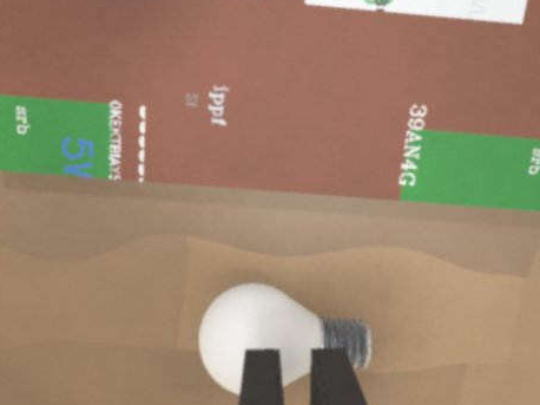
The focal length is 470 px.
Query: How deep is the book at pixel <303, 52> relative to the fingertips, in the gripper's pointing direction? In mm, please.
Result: About 21 mm
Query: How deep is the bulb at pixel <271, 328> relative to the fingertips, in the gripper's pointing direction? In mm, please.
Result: About 9 mm
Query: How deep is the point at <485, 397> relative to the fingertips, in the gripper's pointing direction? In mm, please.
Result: About 42 mm
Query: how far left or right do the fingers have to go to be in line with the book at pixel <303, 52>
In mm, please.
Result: Right by 2 mm
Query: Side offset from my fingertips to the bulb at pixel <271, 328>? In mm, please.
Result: Left by 7 mm
